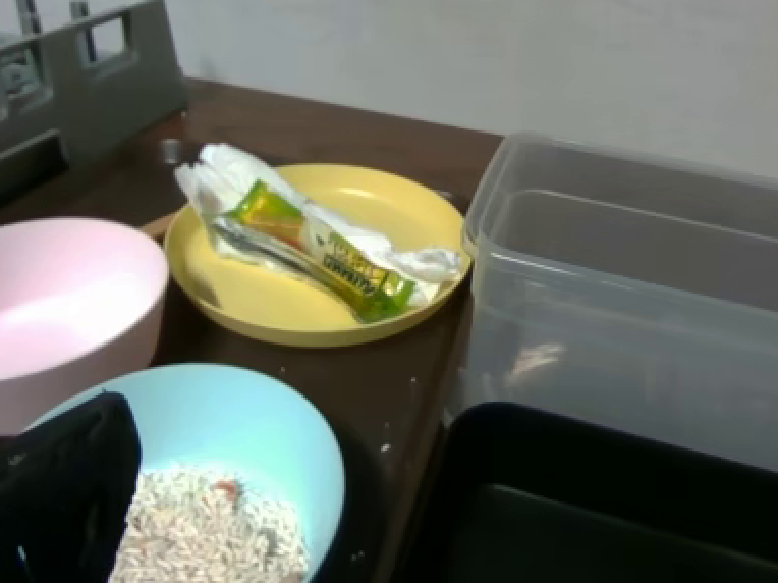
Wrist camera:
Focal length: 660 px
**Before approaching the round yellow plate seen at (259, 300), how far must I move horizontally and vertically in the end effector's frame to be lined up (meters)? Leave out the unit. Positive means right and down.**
-0.114, 0.133

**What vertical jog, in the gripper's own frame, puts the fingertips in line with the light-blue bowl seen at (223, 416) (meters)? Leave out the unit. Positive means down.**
0.117

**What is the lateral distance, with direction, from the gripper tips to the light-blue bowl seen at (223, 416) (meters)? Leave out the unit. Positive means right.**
-0.096

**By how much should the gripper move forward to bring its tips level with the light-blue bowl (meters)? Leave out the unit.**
0.139

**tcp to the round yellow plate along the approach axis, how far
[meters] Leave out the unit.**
0.253

